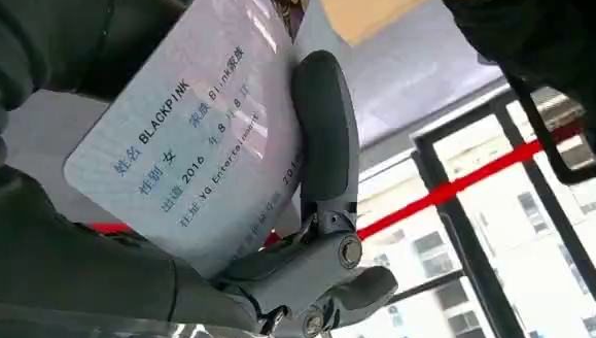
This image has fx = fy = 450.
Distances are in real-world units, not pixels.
Between pixel (x=434, y=125) and pixel (x=514, y=304), the distance is one hundred forty-three centimetres.
The distance from the camera to pixel (x=550, y=333) is two hundred ninety-eight centimetres.
Pixel (x=572, y=204) has a depth from the camera of three hundred one centimetres.
Between pixel (x=514, y=304) and pixel (x=409, y=179), the one lying at greater depth is pixel (x=409, y=179).
Pixel (x=500, y=112) lies at a distance from pixel (x=406, y=313) of about one hundred seventy-six centimetres.
Measured in 3D, the distance from pixel (x=572, y=204) to pixel (x=550, y=333) is ninety centimetres.
The depth of pixel (x=434, y=125) is three hundred thirty-nine centimetres.
From the viewpoint of this photo, pixel (x=500, y=112) is three hundred thirty-four centimetres away.
